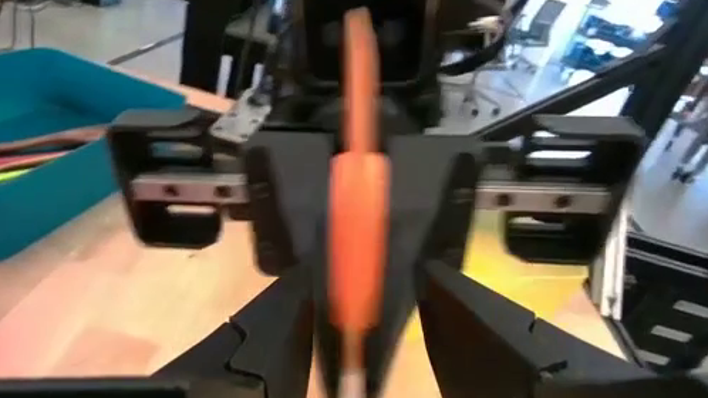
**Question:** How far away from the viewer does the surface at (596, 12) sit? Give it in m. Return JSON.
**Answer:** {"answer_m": 4.254}

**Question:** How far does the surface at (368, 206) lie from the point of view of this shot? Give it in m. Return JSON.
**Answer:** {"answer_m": 0.093}

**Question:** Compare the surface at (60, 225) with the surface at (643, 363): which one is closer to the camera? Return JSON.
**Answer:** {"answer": "surface at (60, 225)"}

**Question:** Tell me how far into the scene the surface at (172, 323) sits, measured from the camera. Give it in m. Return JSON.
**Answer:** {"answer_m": 0.303}

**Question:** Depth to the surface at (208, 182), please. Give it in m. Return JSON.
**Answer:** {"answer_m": 0.167}

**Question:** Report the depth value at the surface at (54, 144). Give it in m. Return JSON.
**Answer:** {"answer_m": 0.416}

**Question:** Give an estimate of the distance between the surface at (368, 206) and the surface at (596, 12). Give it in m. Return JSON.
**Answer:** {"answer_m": 4.979}

